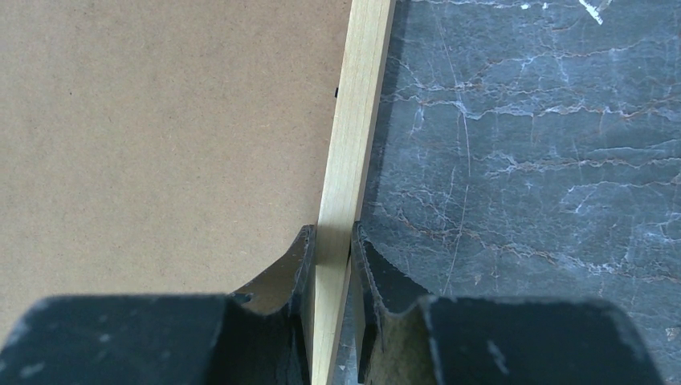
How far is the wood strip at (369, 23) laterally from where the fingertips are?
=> My estimate is 0.014 meters right.
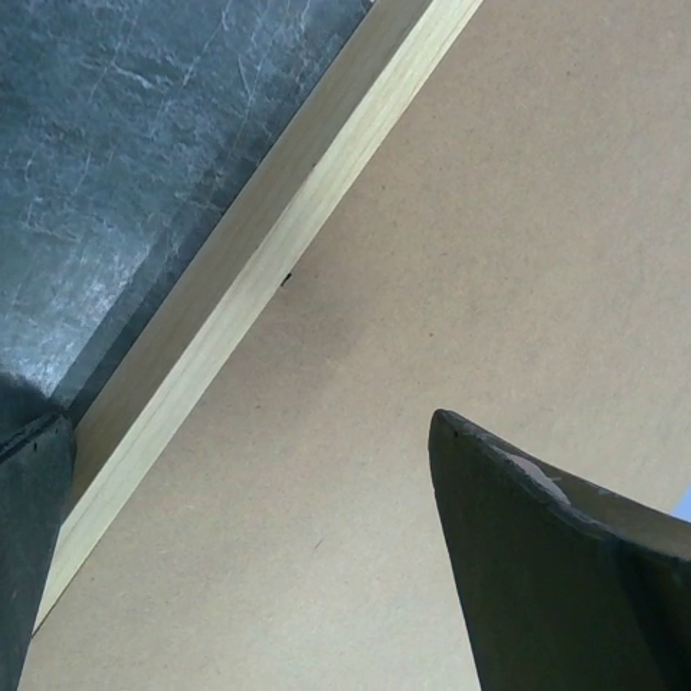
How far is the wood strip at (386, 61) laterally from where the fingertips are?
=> My estimate is 0.033 meters right.
